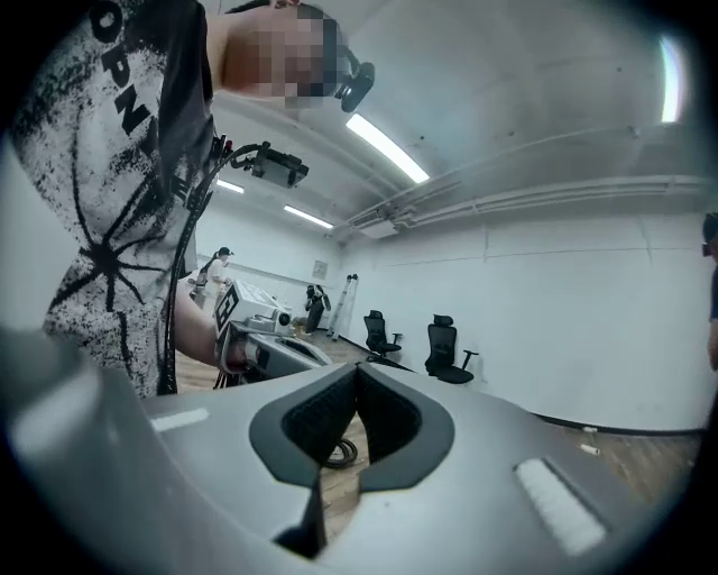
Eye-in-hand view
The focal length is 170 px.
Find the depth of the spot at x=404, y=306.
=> ~3465 millimeters.
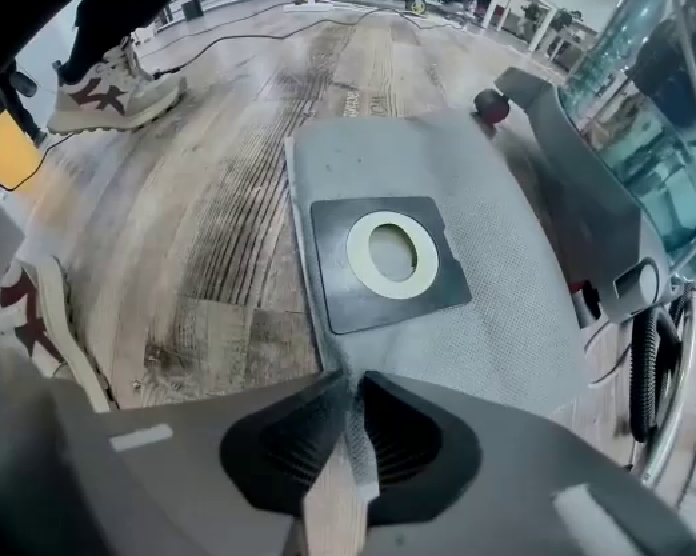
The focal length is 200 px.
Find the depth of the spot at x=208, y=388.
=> ~126 millimeters.
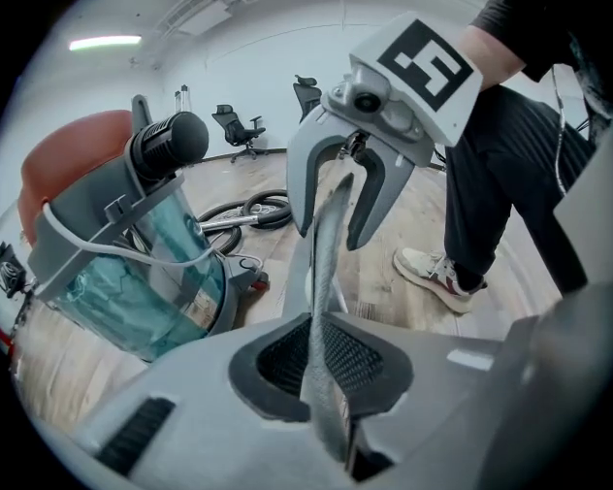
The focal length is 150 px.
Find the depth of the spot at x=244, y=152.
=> ~2355 millimeters.
